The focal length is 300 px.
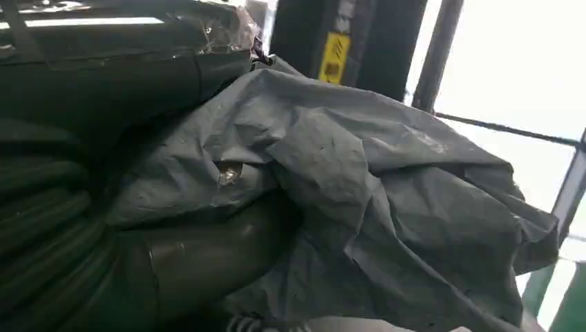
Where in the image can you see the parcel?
(388, 180)

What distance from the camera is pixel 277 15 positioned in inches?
12.04
